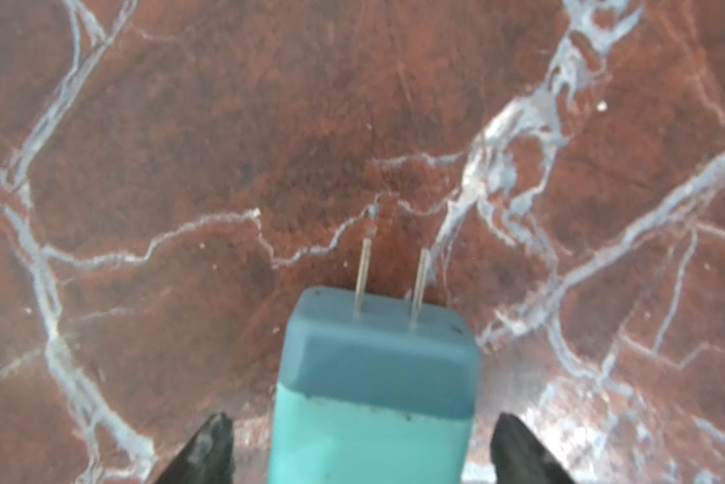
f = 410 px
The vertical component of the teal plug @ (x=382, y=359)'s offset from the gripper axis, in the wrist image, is 0.9 in up.
